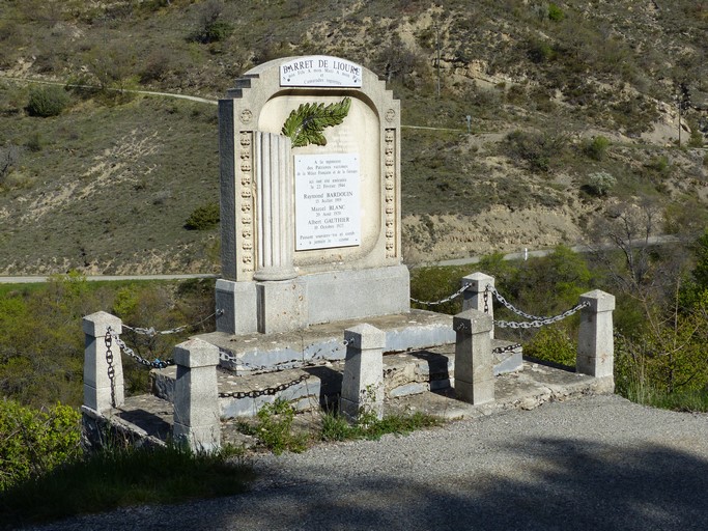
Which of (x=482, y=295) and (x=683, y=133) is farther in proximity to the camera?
(x=683, y=133)

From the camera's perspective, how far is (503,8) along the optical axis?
55062 millimetres

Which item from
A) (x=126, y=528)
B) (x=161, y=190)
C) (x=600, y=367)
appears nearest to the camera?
(x=126, y=528)

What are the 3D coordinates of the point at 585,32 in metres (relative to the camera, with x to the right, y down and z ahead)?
(13.50, -13.60, 55.66)

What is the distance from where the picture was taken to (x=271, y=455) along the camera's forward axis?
7.73m

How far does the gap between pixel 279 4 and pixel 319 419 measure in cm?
5612

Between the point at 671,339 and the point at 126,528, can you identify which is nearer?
the point at 126,528

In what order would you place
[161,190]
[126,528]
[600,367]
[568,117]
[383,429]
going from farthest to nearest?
[568,117], [161,190], [600,367], [383,429], [126,528]

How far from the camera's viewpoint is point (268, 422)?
8.07m

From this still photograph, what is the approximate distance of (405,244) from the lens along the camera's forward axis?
34062 millimetres

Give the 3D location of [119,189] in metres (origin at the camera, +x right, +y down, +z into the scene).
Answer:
(-9.59, -3.12, 39.00)

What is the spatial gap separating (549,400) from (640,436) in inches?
59.7

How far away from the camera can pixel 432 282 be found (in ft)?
77.2

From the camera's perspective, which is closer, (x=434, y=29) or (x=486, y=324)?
(x=486, y=324)

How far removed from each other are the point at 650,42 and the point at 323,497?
56.2 m

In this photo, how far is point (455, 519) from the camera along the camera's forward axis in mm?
6203

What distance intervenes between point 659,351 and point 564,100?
134 ft

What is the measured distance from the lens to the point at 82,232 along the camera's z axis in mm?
35688

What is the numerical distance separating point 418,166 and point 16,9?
3928 cm

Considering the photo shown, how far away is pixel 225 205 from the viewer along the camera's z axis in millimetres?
10461

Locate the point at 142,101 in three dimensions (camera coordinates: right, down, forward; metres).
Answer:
(-10.77, -8.37, 48.53)

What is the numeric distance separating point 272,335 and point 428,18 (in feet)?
152

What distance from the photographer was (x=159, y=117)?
45.5 m
